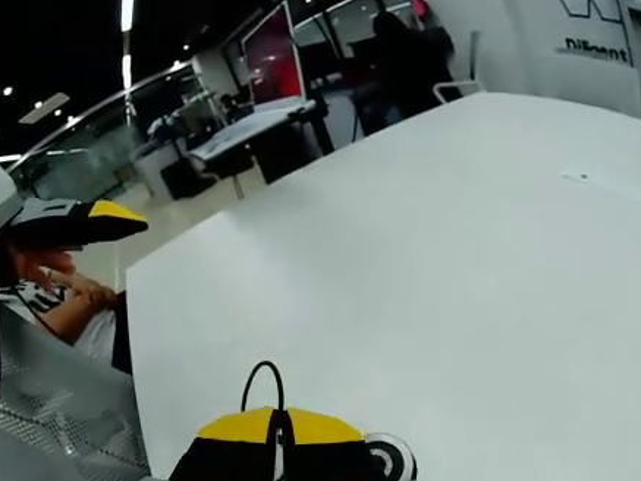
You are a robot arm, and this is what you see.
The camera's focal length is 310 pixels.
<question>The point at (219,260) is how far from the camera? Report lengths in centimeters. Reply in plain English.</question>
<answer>Looking through the camera, the point at (219,260) is about 39.6 cm away.</answer>
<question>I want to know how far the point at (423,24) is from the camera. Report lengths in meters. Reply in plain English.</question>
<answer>The distance from the camera to the point at (423,24) is 1.811 m.</answer>
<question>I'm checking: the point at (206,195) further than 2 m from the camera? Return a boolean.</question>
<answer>true</answer>
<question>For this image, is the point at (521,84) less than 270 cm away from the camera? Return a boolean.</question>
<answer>true</answer>
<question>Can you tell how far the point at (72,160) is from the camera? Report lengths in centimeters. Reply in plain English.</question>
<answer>Relative to the camera, the point at (72,160) sits at a depth of 350.6 cm.</answer>
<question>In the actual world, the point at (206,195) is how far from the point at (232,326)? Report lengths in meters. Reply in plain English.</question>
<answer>The vector from the point at (206,195) to the point at (232,326) has a length of 2.994 m.</answer>
